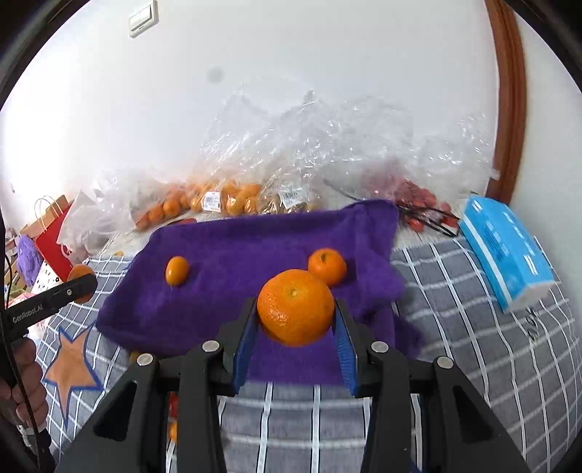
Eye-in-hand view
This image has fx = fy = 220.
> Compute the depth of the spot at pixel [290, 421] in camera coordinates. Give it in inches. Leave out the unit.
5.7
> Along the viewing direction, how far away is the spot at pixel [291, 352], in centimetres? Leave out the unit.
19.1
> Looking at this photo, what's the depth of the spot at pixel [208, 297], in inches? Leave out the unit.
10.1
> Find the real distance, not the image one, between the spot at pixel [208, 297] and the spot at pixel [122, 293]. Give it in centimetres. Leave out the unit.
13.3
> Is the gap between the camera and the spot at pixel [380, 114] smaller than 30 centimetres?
Yes.
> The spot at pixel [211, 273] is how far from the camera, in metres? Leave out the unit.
0.286
